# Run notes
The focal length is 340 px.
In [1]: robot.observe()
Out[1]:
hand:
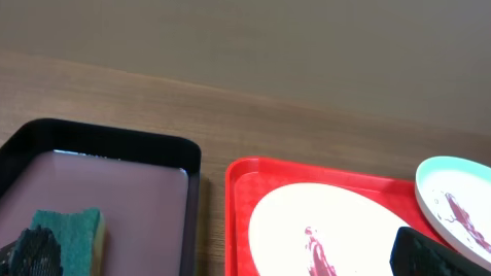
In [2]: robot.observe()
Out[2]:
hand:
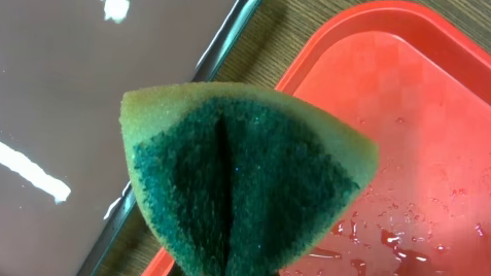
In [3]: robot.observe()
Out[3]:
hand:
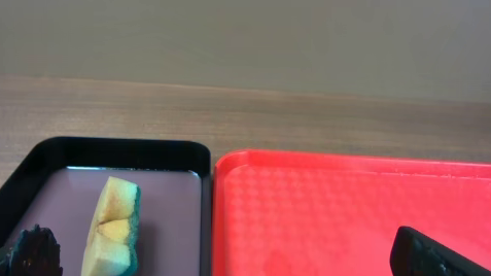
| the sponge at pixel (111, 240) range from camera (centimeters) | 25 |
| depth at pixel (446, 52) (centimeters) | 62 |
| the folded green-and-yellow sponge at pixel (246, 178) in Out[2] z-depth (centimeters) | 7 |
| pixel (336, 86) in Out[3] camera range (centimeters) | 63 |
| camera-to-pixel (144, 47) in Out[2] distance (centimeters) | 18 |
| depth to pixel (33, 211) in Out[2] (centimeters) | 20 |
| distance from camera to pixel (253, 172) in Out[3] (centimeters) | 40 |
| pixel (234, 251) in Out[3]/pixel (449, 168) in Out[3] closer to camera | pixel (234, 251) in Out[3] |
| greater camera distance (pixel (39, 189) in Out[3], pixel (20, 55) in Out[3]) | pixel (20, 55) in Out[3] |
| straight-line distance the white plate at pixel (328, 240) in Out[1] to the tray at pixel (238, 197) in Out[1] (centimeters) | 10 |
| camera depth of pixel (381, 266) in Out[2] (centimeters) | 22 |
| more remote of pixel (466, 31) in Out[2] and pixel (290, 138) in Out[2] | pixel (466, 31) in Out[2] |
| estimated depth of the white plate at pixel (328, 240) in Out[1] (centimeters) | 34 |
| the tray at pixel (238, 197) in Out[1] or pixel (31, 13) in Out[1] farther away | pixel (31, 13) in Out[1] |
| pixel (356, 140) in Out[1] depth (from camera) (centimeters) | 55 |
